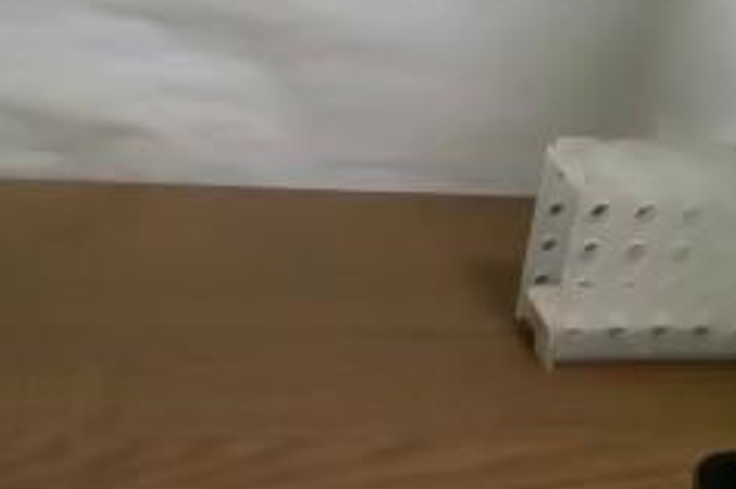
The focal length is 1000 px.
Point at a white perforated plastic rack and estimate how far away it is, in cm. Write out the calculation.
Location: (725, 252)
Edges: (727, 148), (729, 353)
Span in pixels = sqrt((729 - 727)^2 + (353 - 148)^2) = 205 px
Real span ≈ 9.9 cm
Distance from the camera = focal length * real span / span in pixels = 1000 * 9.9 / 205 = 48.3 cm
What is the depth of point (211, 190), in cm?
62.5
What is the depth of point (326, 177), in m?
0.641
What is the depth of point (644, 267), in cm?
46.2
